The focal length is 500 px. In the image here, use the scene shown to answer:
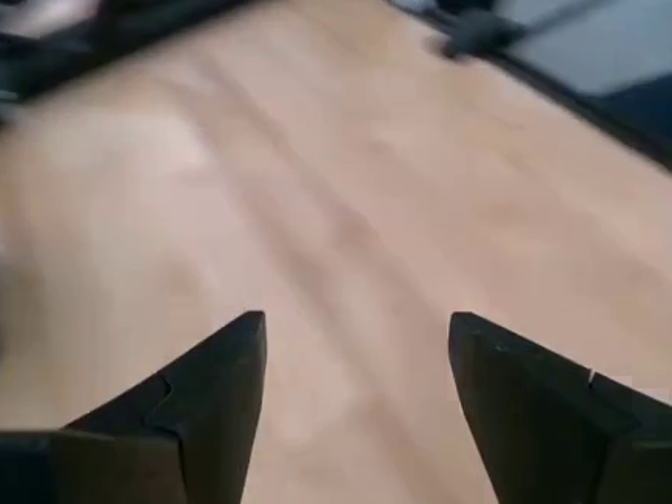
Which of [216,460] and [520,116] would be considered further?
[520,116]

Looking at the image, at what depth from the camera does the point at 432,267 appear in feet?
0.843

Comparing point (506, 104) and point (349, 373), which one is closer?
point (349, 373)

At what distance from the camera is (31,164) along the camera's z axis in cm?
34.7

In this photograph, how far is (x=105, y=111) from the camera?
374 millimetres

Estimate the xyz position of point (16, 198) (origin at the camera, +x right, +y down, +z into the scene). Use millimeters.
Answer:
(-217, -37, 327)

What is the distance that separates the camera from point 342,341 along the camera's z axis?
23.8 centimetres

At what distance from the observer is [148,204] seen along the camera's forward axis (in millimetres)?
309

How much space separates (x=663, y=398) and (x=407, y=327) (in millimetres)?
107

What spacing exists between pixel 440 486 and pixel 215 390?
0.156 m

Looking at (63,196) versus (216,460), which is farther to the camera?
(63,196)

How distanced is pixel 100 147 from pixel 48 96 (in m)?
0.097

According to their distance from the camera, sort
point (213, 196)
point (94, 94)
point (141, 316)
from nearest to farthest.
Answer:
point (141, 316), point (213, 196), point (94, 94)

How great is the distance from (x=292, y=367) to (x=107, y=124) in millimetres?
250

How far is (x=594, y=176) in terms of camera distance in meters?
0.281

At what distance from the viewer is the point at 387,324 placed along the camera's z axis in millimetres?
241

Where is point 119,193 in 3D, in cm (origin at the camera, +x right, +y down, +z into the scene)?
(-14.1, -3.8, 31.8)

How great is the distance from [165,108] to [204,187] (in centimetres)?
9.6

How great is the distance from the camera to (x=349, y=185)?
298 mm

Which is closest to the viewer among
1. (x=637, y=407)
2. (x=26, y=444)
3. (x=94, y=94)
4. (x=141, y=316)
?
(x=26, y=444)

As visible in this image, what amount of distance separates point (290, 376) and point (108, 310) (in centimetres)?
11.0

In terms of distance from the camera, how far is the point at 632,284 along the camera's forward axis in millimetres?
240

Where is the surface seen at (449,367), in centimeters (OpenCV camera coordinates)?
(5.0, 5.2, 22.5)
